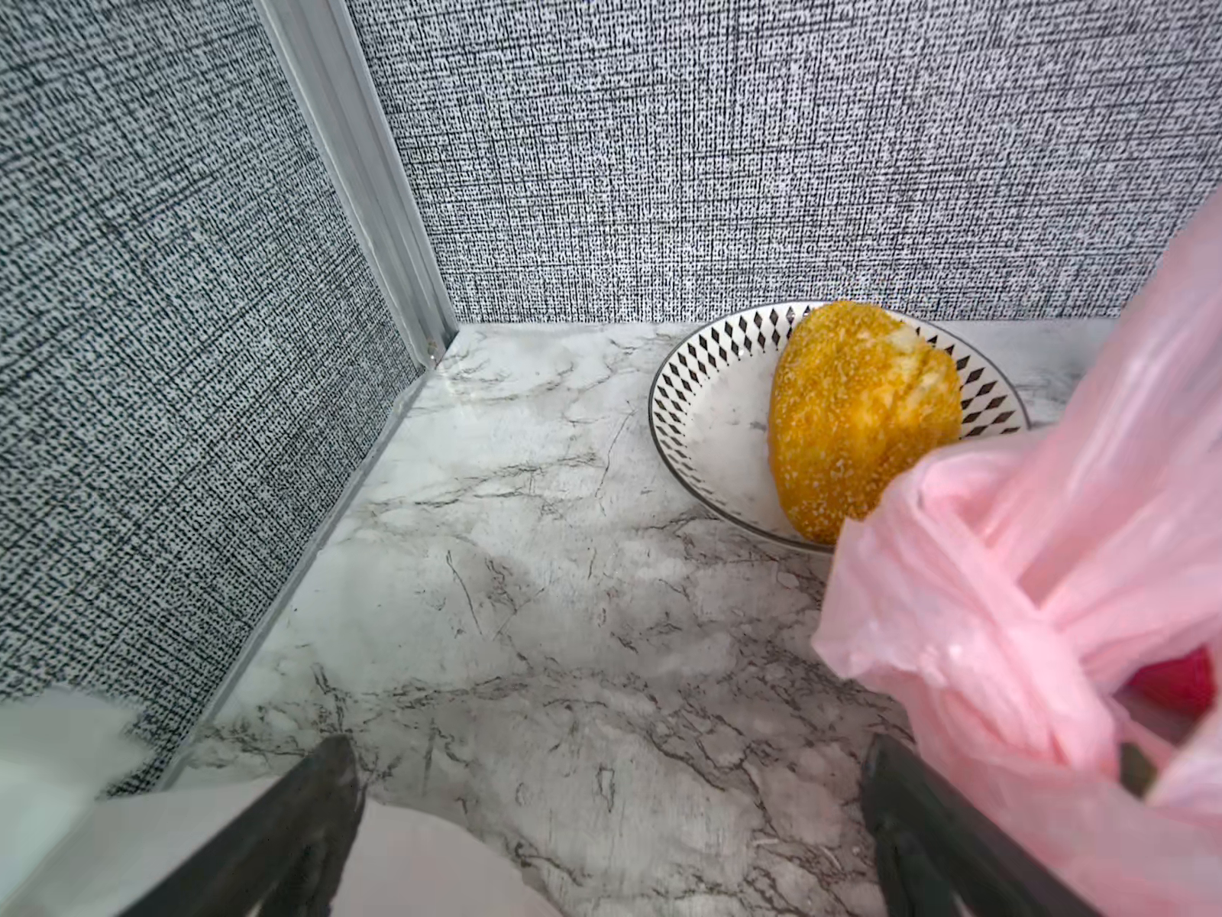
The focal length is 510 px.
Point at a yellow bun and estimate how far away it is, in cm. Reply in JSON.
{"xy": [858, 412], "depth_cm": 24.0}
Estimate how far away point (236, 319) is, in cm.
33.0
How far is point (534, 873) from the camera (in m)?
0.197
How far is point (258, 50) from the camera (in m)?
0.336
